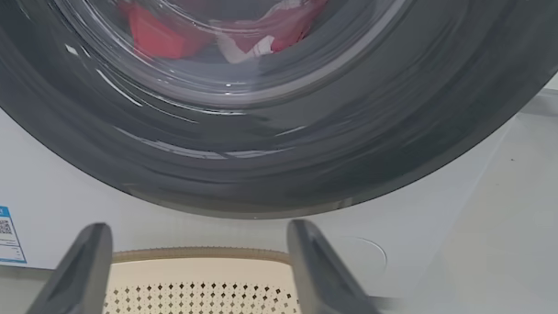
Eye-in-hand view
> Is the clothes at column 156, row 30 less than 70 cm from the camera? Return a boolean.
True
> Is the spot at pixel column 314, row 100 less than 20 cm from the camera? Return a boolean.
False
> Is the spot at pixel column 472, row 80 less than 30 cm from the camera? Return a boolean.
False
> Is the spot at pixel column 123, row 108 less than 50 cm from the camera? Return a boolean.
True
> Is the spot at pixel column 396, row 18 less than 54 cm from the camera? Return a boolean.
True
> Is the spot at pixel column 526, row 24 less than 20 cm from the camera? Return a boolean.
False
